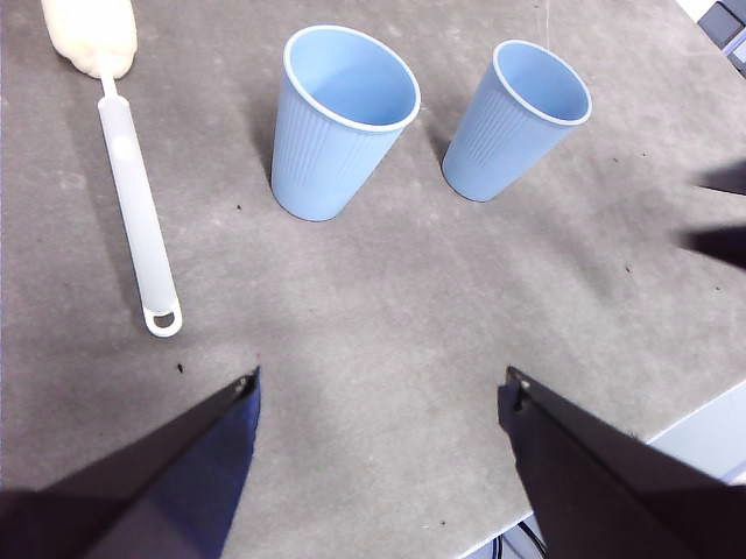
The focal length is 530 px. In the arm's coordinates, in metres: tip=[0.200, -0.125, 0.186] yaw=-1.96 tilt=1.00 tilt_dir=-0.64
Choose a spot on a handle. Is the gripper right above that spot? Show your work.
Handle: pixel (159, 297)
Spot straight below the gripper: (258, 517)
Offset right in the image ≈ -0.072 m
Offset up in the image ≈ 0.109 m
Image right, in the arm's axes = (cos(yaw), sin(yaw)) = (cos(-1.96), sin(-1.96)) = (-0.379, -0.925)
Image up, in the arm's axes = (-sin(yaw), cos(yaw)) = (0.925, -0.379)
Move = offset right × image right + offset up × image up = -0.072 × (-0.379, -0.925) + 0.109 × (0.925, -0.379) = (0.128, 0.025) m
Goal = tip + move = (0.200, -0.125) + (0.128, 0.025) = (0.328, -0.100) m
Distance to move = √(0.128² + 0.025²) = 0.130 m
Lined up (within 0.02 m)? 0.130 ≥ 0.02, so no
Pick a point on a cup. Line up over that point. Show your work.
Cup: pixel (347, 93)
Spot straight below the gripper: (258, 517)
Offset right in the image ≈ 0.016 m
Offset up in the image ≈ 0.256 m
Image right, in the arm's axes = (cos(yaw), sin(yaw)) = (cos(-1.96), sin(-1.96)) = (-0.379, -0.925)
Image up, in the arm's axes = (-sin(yaw), cos(yaw)) = (0.925, -0.379)
Move = offset right × image right + offset up × image up = 0.016 × (-0.379, -0.925) + 0.256 × (0.925, -0.379) = (0.231, -0.112) m
Goal = tip + move = (0.200, -0.125) + (0.231, -0.112) = (0.431, -0.237) m
Distance to move = √(0.231² + (-0.112)²) = 0.257 m
Already lined up (within 0.02 m)? 0.257 ≥ 0.02, so no
